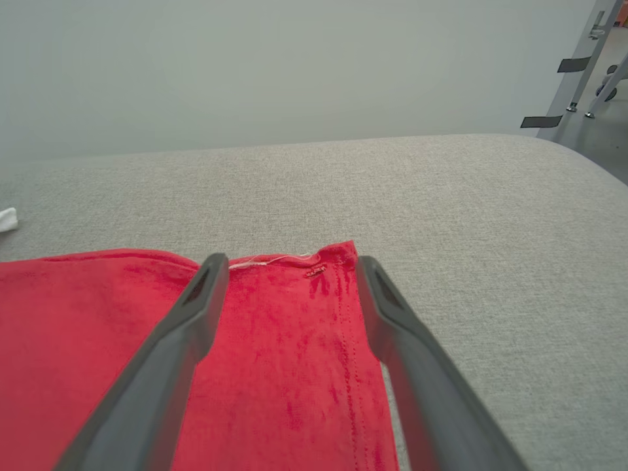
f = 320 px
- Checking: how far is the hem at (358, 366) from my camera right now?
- It's 0.17 m away.
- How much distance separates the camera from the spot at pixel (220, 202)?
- The camera is 0.27 m from the spot at pixel (220, 202).
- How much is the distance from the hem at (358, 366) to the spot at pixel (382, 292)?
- It's about 0.09 m.
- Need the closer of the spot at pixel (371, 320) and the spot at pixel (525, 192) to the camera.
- The spot at pixel (371, 320) is closer to the camera.
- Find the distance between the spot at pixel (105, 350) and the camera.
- It's about 0.17 m away.
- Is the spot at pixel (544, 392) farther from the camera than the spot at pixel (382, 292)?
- Yes
